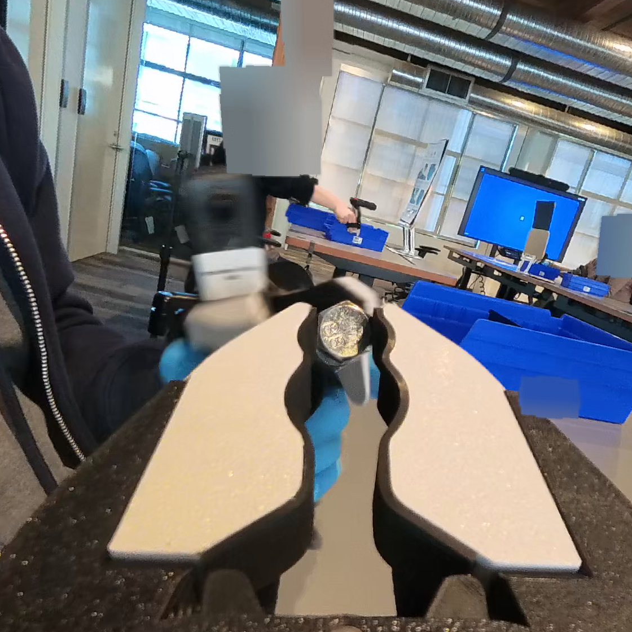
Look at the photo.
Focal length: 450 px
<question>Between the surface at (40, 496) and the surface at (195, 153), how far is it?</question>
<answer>176.8 centimeters</answer>
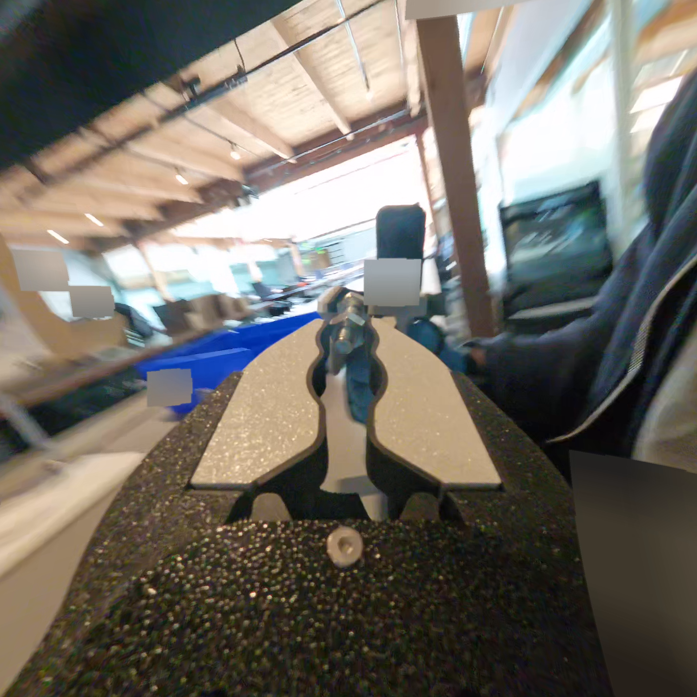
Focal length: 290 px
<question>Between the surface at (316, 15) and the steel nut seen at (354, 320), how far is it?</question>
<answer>448.7 centimeters</answer>
